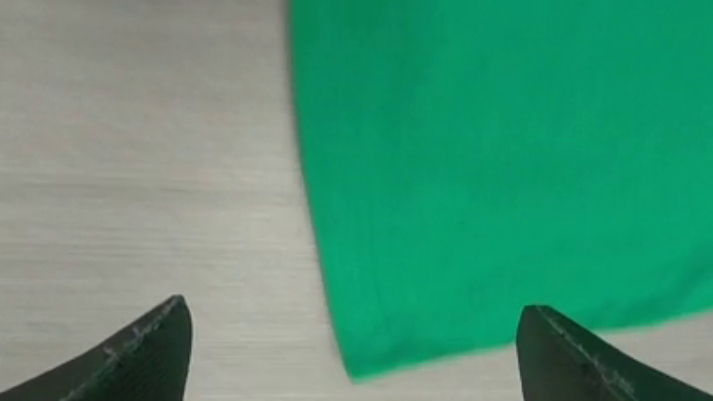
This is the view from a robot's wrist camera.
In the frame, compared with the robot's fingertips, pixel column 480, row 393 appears lower.
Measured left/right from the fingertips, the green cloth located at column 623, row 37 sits 9.2 cm to the right.
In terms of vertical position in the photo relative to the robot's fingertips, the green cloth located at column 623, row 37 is further up.
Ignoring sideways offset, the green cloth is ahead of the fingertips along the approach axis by 13.0 cm.
